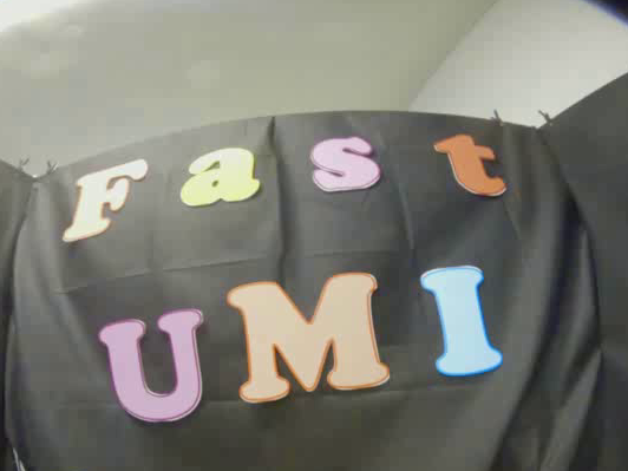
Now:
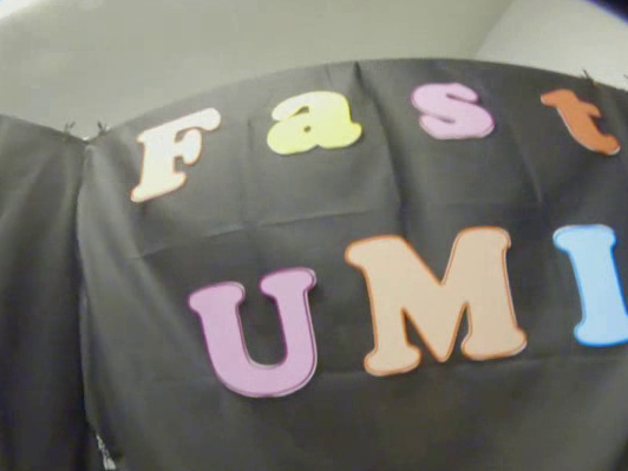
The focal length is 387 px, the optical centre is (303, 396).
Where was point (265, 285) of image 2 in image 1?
[161, 323]
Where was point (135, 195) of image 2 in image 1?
[66, 235]
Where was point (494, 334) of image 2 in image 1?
[357, 368]
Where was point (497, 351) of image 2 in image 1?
[361, 382]
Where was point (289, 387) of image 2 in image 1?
[179, 413]
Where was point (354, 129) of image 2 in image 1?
[254, 184]
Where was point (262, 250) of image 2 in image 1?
[163, 292]
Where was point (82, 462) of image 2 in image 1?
out of view
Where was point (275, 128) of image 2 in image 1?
[189, 181]
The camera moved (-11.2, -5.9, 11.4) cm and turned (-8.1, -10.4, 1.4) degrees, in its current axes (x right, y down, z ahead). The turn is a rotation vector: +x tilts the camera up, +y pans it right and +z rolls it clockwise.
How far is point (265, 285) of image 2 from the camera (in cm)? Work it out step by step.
In image 1: (161, 323)
Lens distortion: too large to triangulate
Estimated depth ≈ 80.8 cm
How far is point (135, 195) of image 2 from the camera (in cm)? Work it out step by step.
In image 1: (66, 235)
Lens distortion: too large to triangulate
Estimated depth ≈ 81.9 cm
